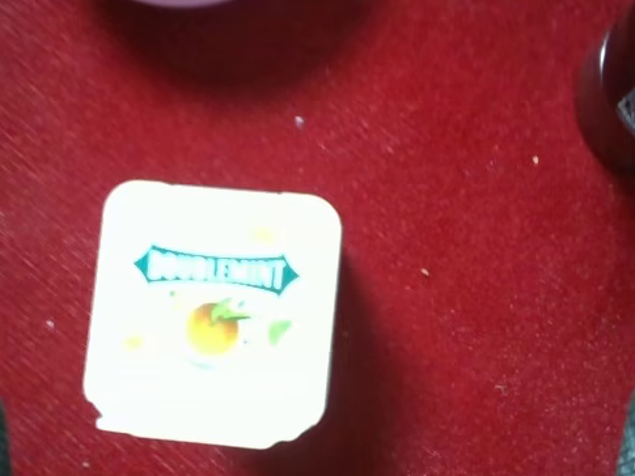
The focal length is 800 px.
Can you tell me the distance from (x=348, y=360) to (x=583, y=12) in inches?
4.33

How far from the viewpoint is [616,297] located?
20.9cm

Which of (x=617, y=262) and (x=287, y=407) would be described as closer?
(x=287, y=407)

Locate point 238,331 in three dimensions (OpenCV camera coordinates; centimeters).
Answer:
(-1.3, 1.6, 13.3)

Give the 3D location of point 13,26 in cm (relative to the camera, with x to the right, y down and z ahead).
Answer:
(-8.3, -5.8, 21.9)

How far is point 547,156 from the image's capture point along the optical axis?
0.694 feet

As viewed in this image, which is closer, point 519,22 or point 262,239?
point 262,239

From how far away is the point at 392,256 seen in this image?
0.693ft

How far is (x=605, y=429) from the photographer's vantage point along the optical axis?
0.206 meters

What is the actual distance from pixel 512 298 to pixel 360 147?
5.6 cm

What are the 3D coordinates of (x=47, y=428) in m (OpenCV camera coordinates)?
(-0.072, 0.051, 0.211)

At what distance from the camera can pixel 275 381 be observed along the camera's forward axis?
132 millimetres

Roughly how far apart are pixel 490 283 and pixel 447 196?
25 millimetres

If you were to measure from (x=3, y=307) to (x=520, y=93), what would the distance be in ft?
0.490

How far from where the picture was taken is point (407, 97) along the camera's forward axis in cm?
21.4

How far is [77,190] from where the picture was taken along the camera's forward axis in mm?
215

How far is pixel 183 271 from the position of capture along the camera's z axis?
0.439 ft

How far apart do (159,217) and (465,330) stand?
0.103m

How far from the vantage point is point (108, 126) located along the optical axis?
0.709 feet

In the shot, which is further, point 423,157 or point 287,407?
point 423,157

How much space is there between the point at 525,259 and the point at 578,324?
2.1cm
